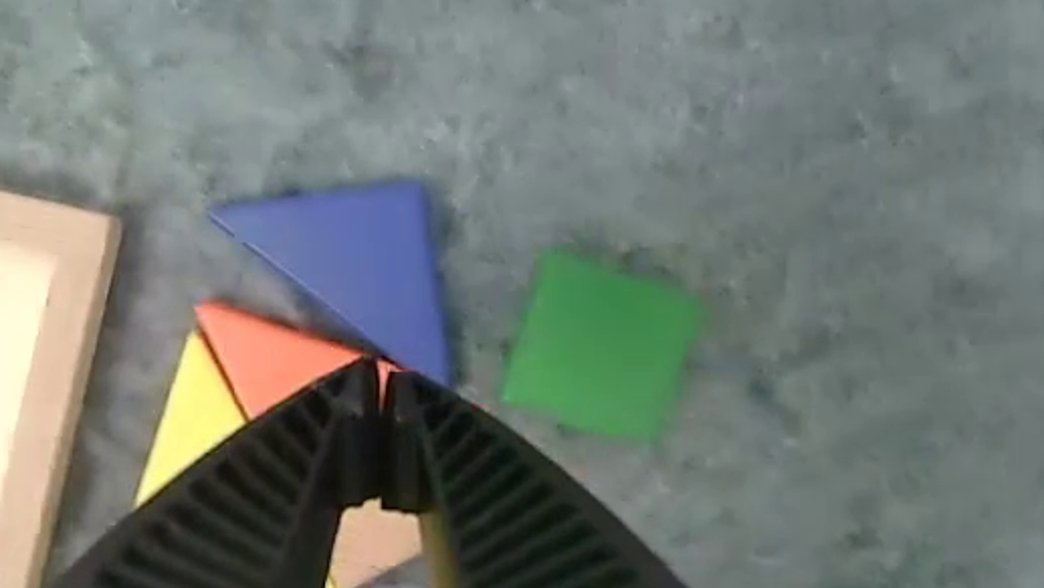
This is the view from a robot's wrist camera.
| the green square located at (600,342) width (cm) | 4 |
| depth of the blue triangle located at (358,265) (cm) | 19 |
